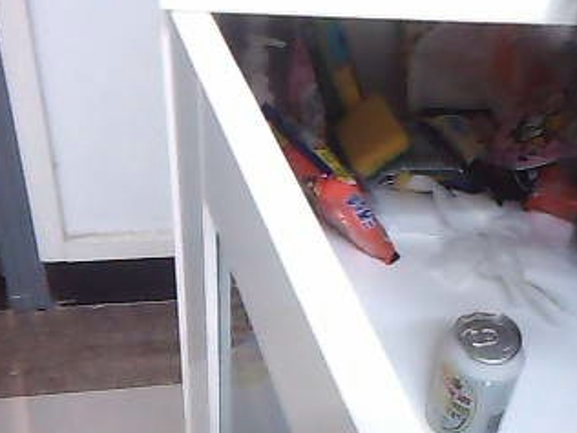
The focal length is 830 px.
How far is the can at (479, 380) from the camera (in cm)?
67.0
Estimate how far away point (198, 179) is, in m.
0.437
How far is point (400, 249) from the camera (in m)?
0.917
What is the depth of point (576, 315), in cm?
84.7
